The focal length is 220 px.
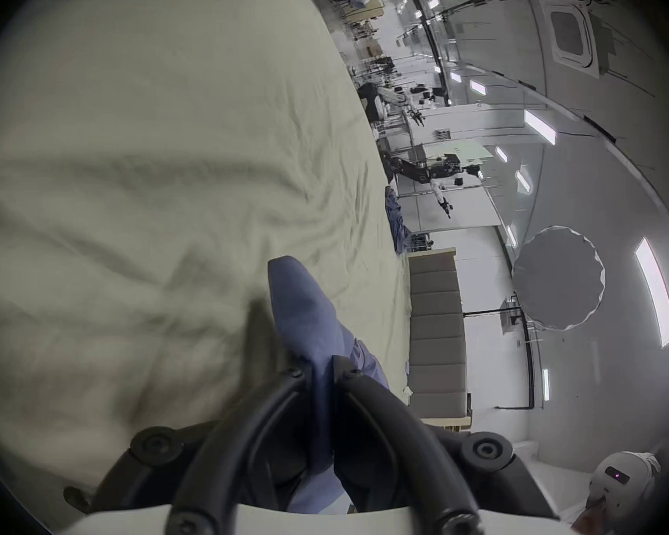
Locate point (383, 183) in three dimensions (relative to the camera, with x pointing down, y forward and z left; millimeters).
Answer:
(-364, 913, -216)

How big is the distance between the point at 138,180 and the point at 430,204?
380.0 cm

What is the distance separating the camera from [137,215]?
8.1 cm

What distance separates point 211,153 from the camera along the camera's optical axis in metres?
0.13

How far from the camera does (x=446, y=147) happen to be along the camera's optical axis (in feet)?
12.47

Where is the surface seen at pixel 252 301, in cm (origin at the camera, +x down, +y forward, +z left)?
(2.6, 15.8, 6.1)

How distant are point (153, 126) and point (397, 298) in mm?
914

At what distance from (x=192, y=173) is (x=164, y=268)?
0.201ft

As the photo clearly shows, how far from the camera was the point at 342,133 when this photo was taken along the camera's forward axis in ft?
1.44

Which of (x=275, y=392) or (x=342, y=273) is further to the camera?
(x=342, y=273)

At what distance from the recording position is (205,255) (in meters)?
0.12

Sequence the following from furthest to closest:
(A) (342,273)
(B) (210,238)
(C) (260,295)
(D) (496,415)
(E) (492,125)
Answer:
(E) (492,125) → (D) (496,415) → (A) (342,273) → (C) (260,295) → (B) (210,238)

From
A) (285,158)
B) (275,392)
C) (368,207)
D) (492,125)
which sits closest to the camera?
(275,392)

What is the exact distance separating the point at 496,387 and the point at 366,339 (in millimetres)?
5428

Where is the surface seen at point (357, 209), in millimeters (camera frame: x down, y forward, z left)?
(-119, 451, -47)

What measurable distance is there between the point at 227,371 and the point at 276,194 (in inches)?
6.17

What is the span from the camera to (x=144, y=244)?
0.09 metres

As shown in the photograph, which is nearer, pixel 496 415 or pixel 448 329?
pixel 448 329

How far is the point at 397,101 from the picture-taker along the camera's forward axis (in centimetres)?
313.8

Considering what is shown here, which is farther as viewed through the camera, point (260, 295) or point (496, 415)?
point (496, 415)

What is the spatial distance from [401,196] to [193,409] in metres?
4.08

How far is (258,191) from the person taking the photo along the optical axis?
6.85 inches

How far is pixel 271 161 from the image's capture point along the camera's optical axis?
0.633ft
